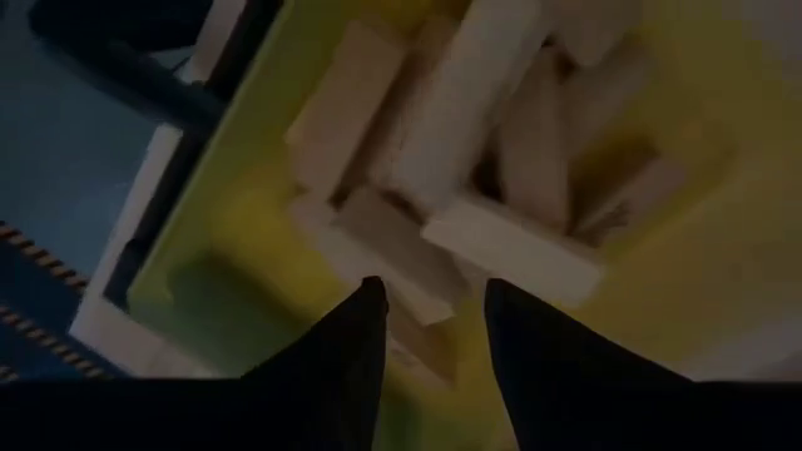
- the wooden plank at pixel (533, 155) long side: 0.059 meters
